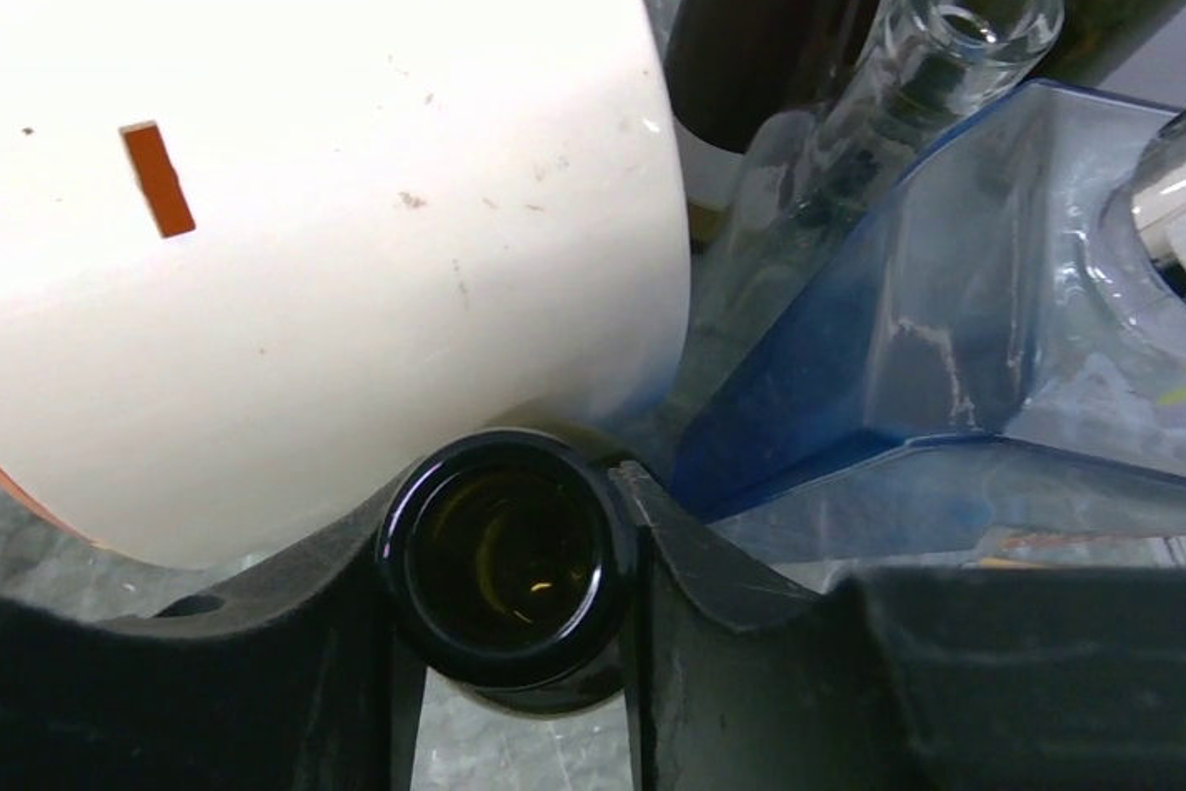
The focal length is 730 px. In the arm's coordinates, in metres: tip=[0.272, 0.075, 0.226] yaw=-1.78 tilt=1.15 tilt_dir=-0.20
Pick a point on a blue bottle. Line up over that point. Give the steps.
Blue bottle: pixel (903, 360)
Spot straight below the gripper: (528, 478)
Offset right in the picture: about 0.066 m
Offset up in the picture: about 0.016 m
Picture right, in the arm's axes = (cos(yaw), sin(yaw)) = (cos(-1.78), sin(-1.78)) = (-0.208, -0.978)
Picture up, in the arm's axes = (-sin(yaw), cos(yaw)) = (0.978, -0.208)
Move = offset right * picture right + offset up * picture up = 0.066 * (-0.208, -0.978) + 0.016 * (0.978, -0.208) = (0.002, -0.068) m
New position = tip + move = (0.272, 0.075) + (0.002, -0.068) = (0.274, 0.007) m
Distance to move = sqrt(0.002^2 + (-0.068)^2) = 0.068 m
Already lined up (within 0.02 m)? 0.068 >= 0.02, so no
